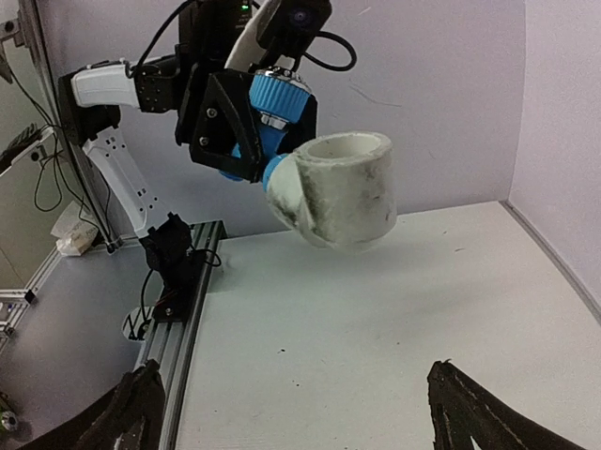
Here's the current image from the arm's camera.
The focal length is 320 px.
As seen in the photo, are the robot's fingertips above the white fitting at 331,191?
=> No
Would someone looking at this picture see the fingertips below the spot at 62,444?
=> No
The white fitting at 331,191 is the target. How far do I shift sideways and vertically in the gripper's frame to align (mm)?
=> 10 millimeters to the right and 50 millimeters up
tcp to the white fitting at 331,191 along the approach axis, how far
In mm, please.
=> Approximately 39 millimeters
